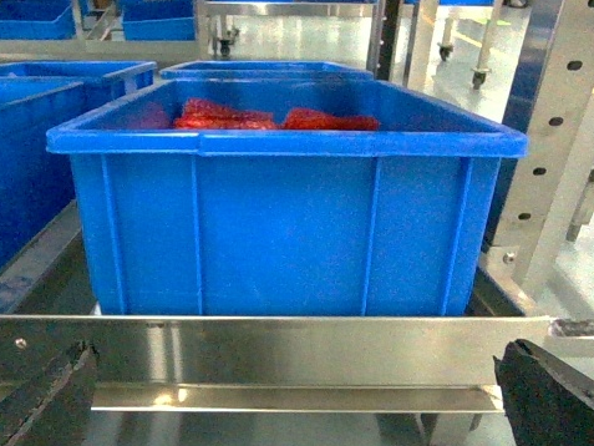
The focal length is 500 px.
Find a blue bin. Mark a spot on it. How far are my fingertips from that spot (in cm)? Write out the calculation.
Where the fingertips would meet: at (295, 355), depth ≈ 10.1 cm
Blue bin: at (300, 224), depth ≈ 38.6 cm
Forward = object depth - fingertip depth = 38.6 - 10.1 = 28.5 cm
Right of the fingertips ≈ 3.0 cm
Down from the fingertips ≈ -3.6 cm
Straight-line distance = √(forward² + right² + down²) = √(28.5² + 3.0² + (-3.6)²) = 28.9 cm
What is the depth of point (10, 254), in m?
0.548
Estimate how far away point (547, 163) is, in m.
0.482
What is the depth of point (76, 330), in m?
0.412
